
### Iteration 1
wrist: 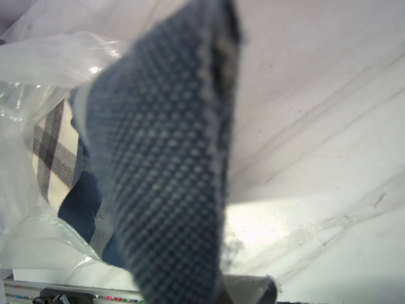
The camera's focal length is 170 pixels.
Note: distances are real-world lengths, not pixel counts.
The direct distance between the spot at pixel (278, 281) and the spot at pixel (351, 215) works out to 14.3 centimetres.

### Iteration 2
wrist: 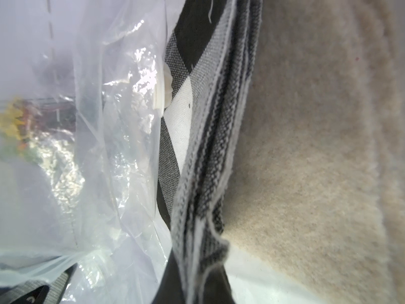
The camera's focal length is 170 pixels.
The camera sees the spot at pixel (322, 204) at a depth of 9.7 centimetres.
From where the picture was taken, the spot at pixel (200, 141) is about 8.6 centimetres away.

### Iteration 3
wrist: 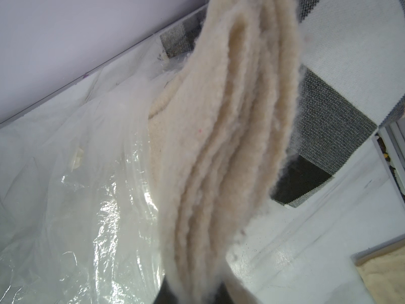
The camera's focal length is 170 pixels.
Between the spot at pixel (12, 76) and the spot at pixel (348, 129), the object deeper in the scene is the spot at pixel (12, 76).
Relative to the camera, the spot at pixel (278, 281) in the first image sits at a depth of 28.2 centimetres.
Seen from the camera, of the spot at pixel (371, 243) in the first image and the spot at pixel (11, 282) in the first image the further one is the spot at pixel (11, 282) in the first image.
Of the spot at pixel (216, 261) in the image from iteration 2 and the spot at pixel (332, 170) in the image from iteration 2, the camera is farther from the spot at pixel (332, 170) in the image from iteration 2.
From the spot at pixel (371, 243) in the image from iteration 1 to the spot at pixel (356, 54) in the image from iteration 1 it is 23.7 centimetres.
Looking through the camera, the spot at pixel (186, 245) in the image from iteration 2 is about 7.1 centimetres away.
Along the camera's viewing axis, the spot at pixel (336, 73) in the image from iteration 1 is 24.7 centimetres out.
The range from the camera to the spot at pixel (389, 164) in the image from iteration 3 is 30.1 centimetres.
